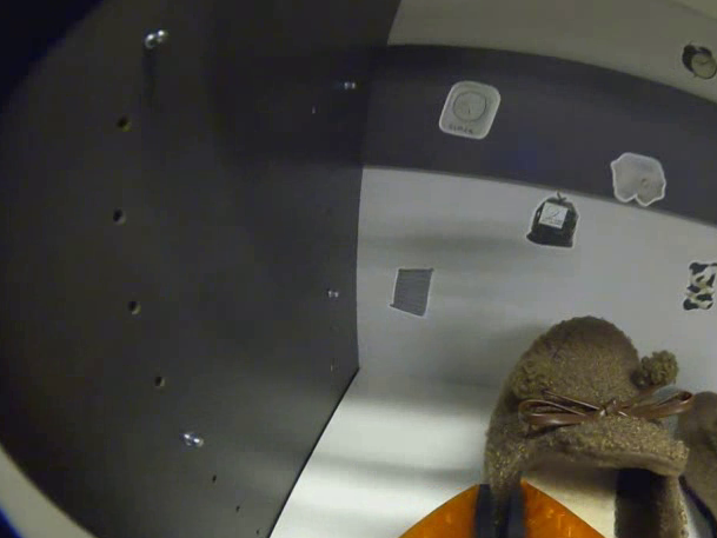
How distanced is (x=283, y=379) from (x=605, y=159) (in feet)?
0.887

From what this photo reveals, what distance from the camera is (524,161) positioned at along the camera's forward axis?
236mm

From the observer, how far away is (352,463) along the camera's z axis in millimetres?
248

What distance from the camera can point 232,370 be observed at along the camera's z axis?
0.171 metres

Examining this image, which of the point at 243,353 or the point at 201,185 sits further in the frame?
the point at 243,353

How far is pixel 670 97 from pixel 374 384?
37.4 centimetres

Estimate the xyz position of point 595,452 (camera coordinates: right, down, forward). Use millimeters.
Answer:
(73, 69, 91)

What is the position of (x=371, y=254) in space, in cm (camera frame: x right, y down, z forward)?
(1.0, -1.3, 30.1)

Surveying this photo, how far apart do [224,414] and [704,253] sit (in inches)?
13.71

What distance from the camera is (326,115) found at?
0.696 ft

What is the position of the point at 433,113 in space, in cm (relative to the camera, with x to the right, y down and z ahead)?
(4.4, -12.6, 24.5)

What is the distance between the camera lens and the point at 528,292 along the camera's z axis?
0.267 m

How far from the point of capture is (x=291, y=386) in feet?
0.749

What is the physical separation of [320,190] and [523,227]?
5.70 inches

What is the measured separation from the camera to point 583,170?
222 mm

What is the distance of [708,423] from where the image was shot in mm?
158

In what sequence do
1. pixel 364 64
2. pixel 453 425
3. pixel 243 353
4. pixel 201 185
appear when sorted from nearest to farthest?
pixel 201 185
pixel 243 353
pixel 364 64
pixel 453 425

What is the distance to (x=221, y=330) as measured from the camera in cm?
16.2

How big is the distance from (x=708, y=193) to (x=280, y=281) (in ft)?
1.005

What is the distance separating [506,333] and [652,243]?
14.7cm

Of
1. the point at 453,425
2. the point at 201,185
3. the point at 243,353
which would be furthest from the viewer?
the point at 453,425

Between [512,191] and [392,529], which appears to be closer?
[392,529]

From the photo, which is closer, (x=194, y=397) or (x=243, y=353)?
(x=194, y=397)
